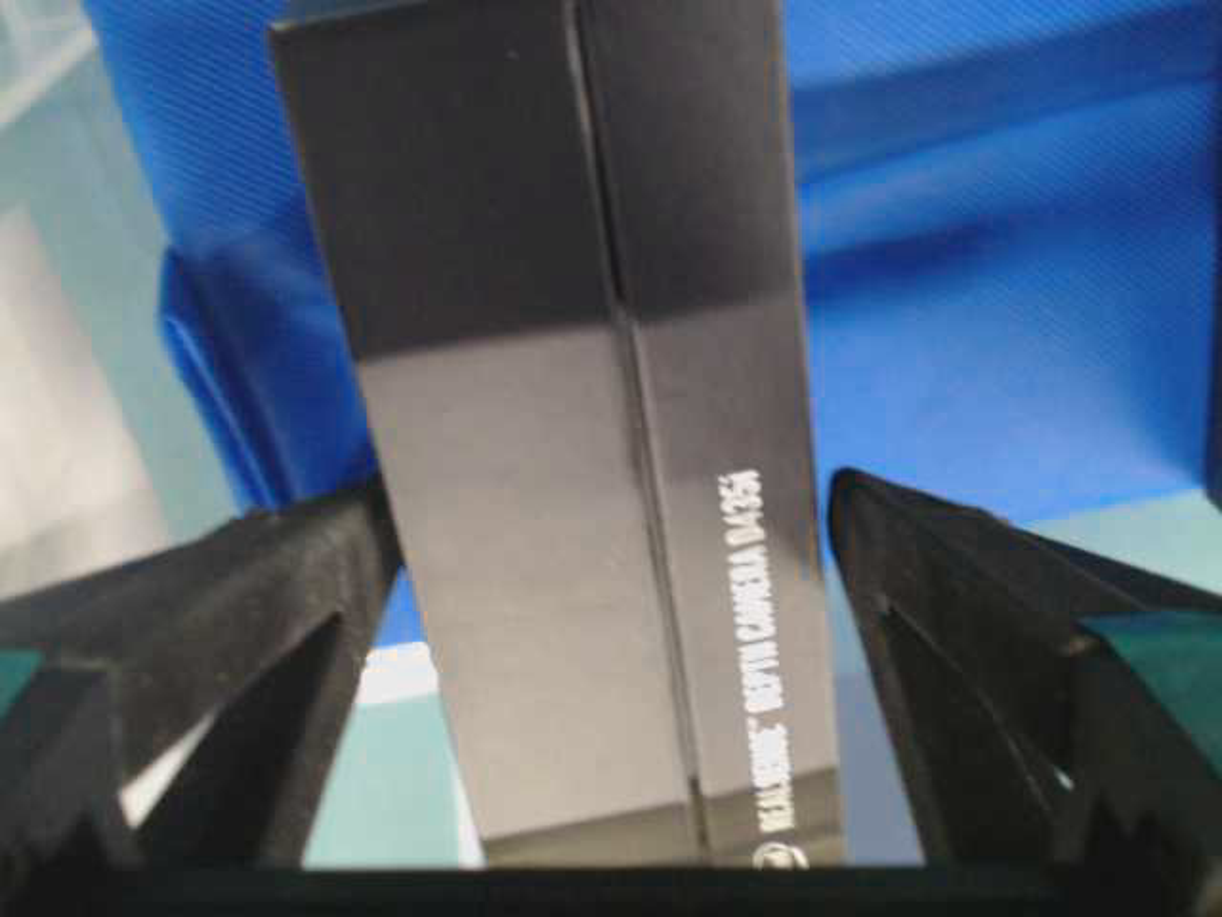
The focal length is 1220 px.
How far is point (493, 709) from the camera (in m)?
0.158
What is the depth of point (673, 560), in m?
0.149
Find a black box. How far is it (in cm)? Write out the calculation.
Pixel: (575, 440)
Edges: (378, 450), (808, 417)
Apparent size = √((808 − 378)² + (450 − 417)²) = 431 px
Real size ≈ 4.9 cm
Depth = focal length × real size / apparent size = 1220 × 4.9 / 431 = 13.9 cm
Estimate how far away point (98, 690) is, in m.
0.092
